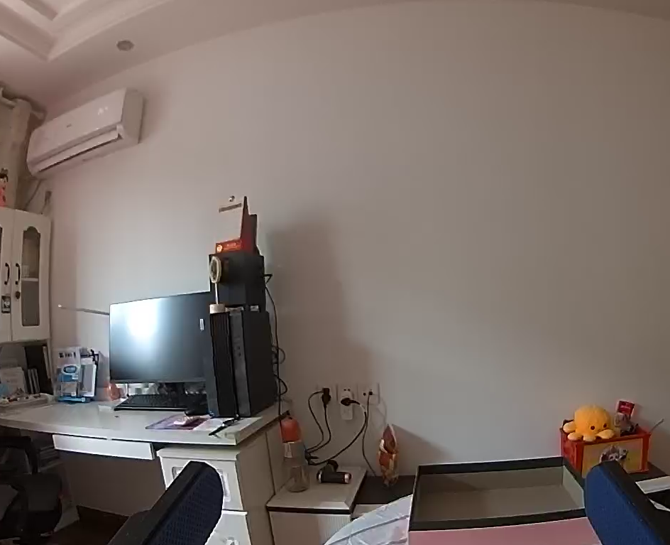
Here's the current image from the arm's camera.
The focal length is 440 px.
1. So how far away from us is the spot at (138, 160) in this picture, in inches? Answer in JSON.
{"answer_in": 81.6}
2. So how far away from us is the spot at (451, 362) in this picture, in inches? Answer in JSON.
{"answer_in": 63.5}
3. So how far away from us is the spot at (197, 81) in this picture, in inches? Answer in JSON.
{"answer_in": 80.9}
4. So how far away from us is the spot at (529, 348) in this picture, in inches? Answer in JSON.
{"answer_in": 61.2}
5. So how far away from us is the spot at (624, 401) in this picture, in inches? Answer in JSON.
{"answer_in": 56.5}
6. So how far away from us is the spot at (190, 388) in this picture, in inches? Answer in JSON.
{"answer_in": 68.1}
